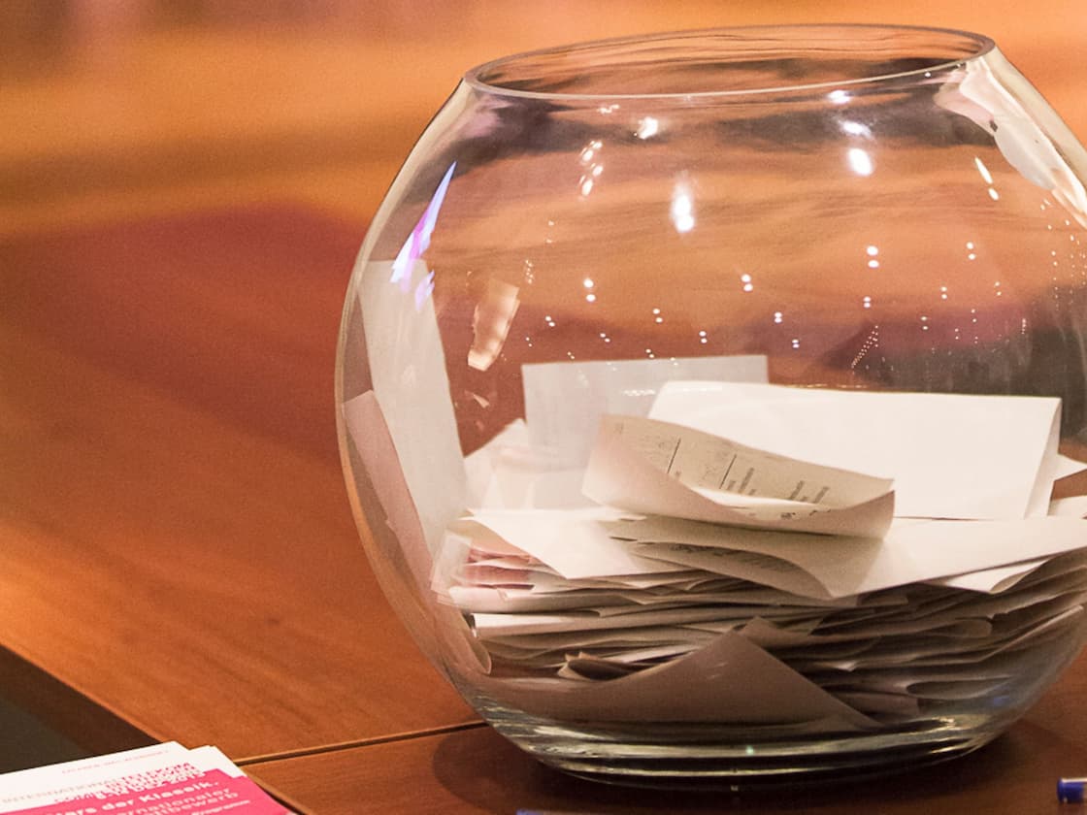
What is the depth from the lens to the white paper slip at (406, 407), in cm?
152.2
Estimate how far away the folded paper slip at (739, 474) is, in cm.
146.5
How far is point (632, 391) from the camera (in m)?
1.508
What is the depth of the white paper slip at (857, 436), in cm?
151.1
